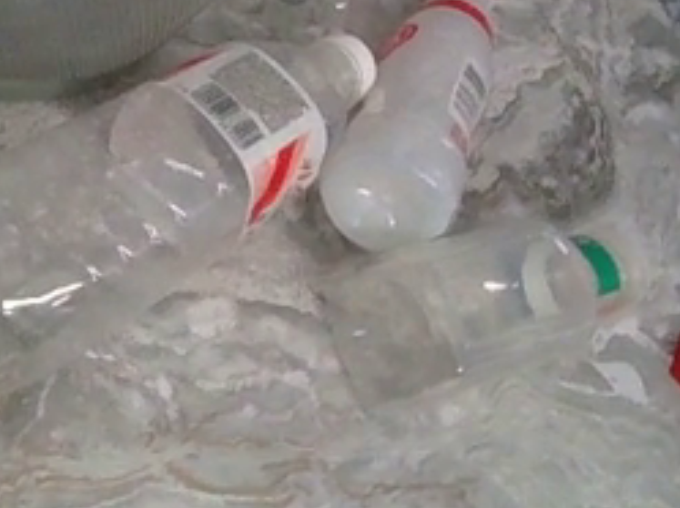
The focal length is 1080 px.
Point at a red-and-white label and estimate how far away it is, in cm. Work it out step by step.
Location: (238, 88)
Edges: (217, 56), (296, 186)
Size in the image = sqrt((296 - 217)^2 + (186 - 56)^2) = 152 px
Real size ≈ 5.6 cm
Distance = focal length * real size / size in the image = 1080 * 5.6 / 152 = 39.8 cm
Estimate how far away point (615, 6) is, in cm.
69.0
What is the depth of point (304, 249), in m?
0.451
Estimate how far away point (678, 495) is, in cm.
50.3
